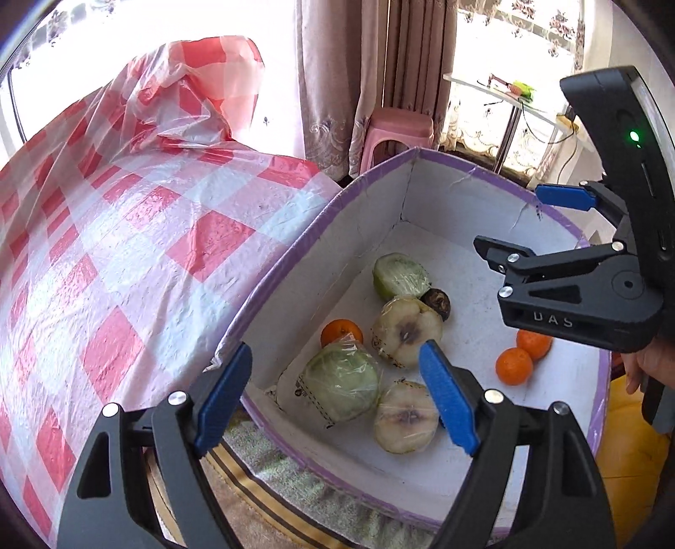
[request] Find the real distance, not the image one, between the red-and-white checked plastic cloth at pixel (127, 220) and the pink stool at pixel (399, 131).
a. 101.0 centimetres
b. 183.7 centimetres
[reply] a.
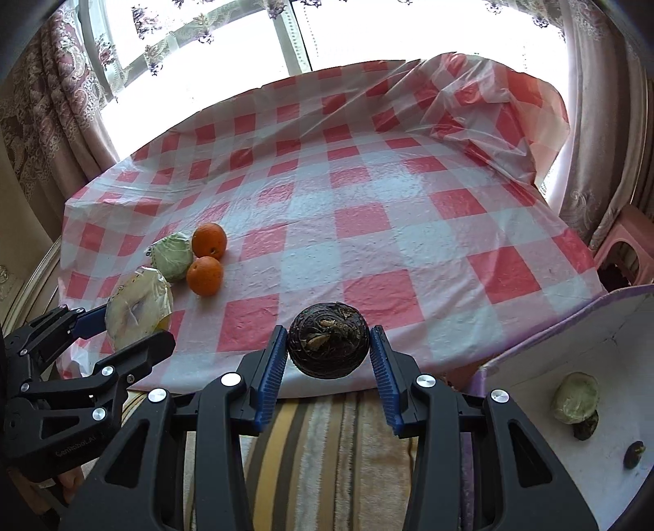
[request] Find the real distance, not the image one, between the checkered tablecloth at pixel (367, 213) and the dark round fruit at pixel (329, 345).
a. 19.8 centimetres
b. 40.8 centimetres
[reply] a.
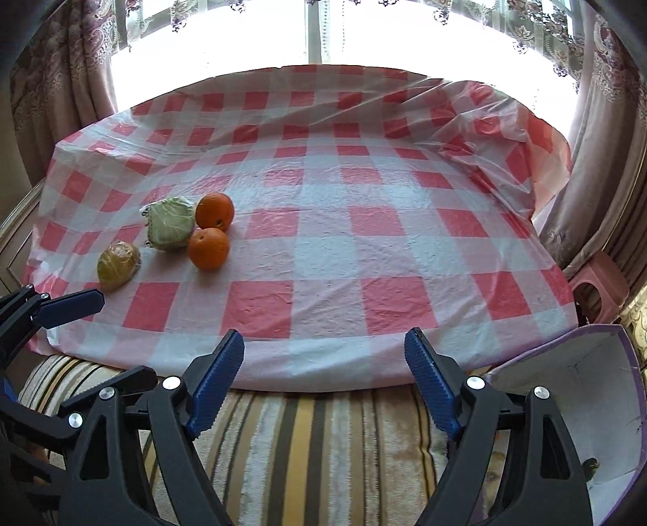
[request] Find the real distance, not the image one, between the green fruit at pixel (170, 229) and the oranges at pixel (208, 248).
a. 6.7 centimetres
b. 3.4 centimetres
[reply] a.
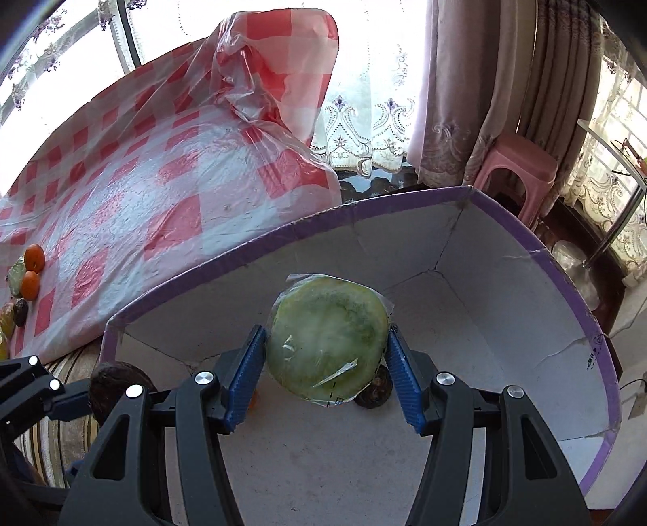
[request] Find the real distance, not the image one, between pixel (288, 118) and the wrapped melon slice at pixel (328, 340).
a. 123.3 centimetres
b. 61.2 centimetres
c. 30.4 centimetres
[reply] c.
